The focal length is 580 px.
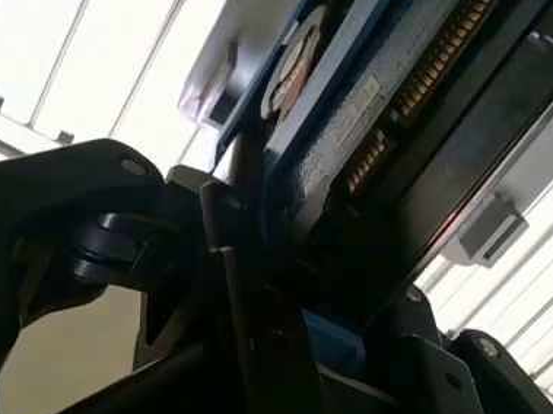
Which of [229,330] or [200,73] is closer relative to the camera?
[229,330]

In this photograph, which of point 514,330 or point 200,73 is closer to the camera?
point 200,73

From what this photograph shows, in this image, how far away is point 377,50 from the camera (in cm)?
12.1

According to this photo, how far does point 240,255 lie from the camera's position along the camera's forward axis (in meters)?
0.101

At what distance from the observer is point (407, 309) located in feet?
0.393

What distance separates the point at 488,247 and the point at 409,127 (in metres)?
0.238

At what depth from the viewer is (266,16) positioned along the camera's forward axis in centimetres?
28.2

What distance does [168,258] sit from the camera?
0.110 m

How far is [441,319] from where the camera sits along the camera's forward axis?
0.384 metres

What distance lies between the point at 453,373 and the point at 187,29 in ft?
0.782

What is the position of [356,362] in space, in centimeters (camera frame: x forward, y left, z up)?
(11.0, -1.5, -3.0)

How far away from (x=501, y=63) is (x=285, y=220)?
0.053 metres

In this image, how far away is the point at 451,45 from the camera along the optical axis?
100mm

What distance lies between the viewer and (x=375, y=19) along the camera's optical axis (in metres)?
0.128

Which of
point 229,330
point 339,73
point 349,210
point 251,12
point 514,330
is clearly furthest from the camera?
point 514,330

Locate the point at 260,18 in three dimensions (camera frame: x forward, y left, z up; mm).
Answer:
(282, 8, 92)

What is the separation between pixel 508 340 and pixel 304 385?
36.0cm

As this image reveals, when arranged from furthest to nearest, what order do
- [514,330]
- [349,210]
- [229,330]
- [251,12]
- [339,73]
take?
[514,330] → [251,12] → [339,73] → [349,210] → [229,330]

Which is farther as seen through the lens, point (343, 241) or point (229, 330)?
point (343, 241)

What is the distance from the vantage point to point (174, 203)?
116 millimetres

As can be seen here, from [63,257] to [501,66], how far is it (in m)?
0.080

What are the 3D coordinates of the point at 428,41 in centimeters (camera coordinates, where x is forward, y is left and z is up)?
(10.2, -2.7, 2.9)
